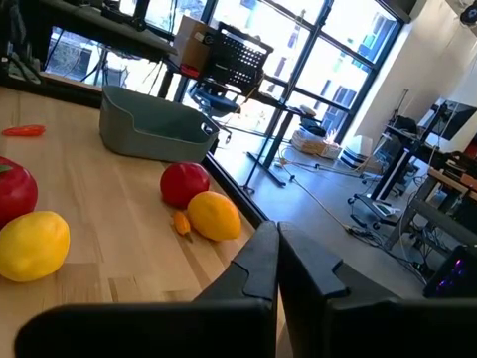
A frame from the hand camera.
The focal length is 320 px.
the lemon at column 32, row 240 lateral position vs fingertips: 17.8 centimeters to the left
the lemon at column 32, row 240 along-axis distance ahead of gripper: 11.6 centimeters
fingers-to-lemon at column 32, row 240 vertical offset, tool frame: 7.2 centimeters down
